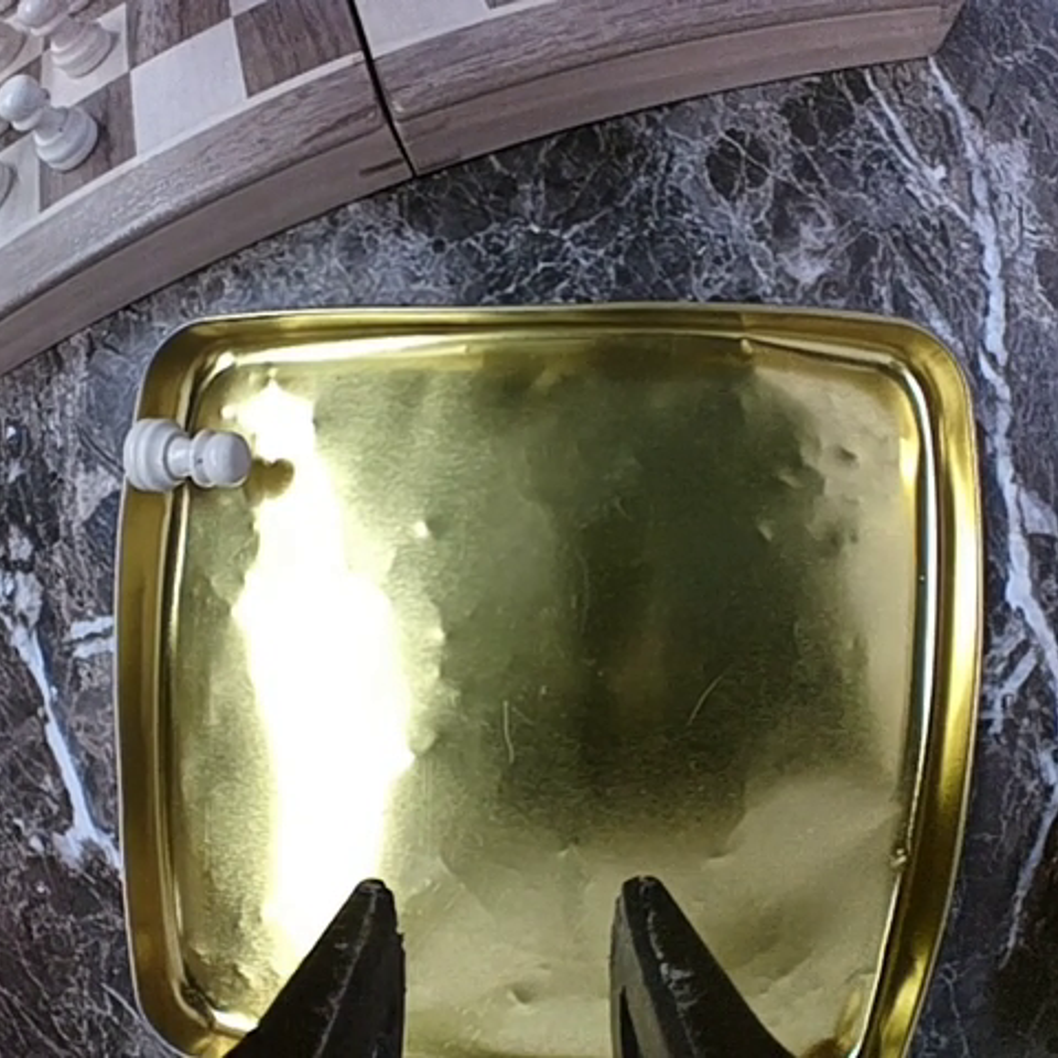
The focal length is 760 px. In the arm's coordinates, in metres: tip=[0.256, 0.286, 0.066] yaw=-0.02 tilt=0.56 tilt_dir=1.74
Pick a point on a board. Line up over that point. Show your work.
Board: pixel (239, 111)
Where the gripper would land: (537, 814)
Gap right in the image ≈ -0.063 m
Gap up in the image ≈ 0.149 m
Image right, in the arm's axes = (cos(yaw), sin(yaw)) = (cos(-0.02), sin(-0.02)) = (1.000, -0.020)
Image up, in the arm's axes = (-sin(yaw), cos(yaw)) = (0.020, 1.000)
Move = gap right × image right + gap up × image up = -0.063 × (1.000, -0.020) + 0.149 × (0.020, 1.000) = (-0.060, 0.150) m
New position = tip + move = (0.256, 0.286) + (-0.060, 0.150) = (0.196, 0.436) m
Distance to move = √((-0.060)² + 0.150²) = 0.162 m
Lined up before the move (within 0.02 m)? 0.162 ≥ 0.02, so no
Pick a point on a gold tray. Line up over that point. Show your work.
Gold tray: pixel (571, 600)
Where the gripper would land: (537, 814)
Gap right in the image ≈ 0.006 m
Gap up in the image ≈ 0.043 m
Image right, in the arm's axes = (cos(yaw), sin(yaw)) = (cos(-0.02), sin(-0.02)) = (1.000, -0.020)
Image up, in the arm's axes = (-sin(yaw), cos(yaw)) = (0.020, 1.000)
Move = gap right × image right + gap up × image up = 0.006 × (1.000, -0.020) + 0.043 × (0.020, 1.000) = (0.007, 0.043) m
New position = tip + move = (0.256, 0.286) + (0.007, 0.043) = (0.263, 0.329) m
Distance to move = √(0.007² + 0.043²) = 0.044 m
Lined up before the move (within 0.02 m)? 0.044 ≥ 0.02, so no
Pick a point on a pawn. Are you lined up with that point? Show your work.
Pawn: pixel (67, 133)
Where the gripper would land: (537, 814)
Gap right in the image ≈ -0.107 m
Gap up in the image ≈ 0.150 m
Image right, in the arm's axes = (cos(yaw), sin(yaw)) = (cos(-0.02), sin(-0.02)) = (1.000, -0.020)
Image up, in the arm's axes = (-sin(yaw), cos(yaw)) = (0.020, 1.000)
Move = gap right × image right + gap up × image up = -0.107 × (1.000, -0.020) + 0.150 × (0.020, 1.000) = (-0.104, 0.152) m
New position = tip + move = (0.256, 0.286) + (-0.104, 0.152) = (0.152, 0.438) m
Distance to move = √((-0.104)² + 0.152²) = 0.184 m
Lined up (within 0.02 m)? 0.184 ≥ 0.02, so no
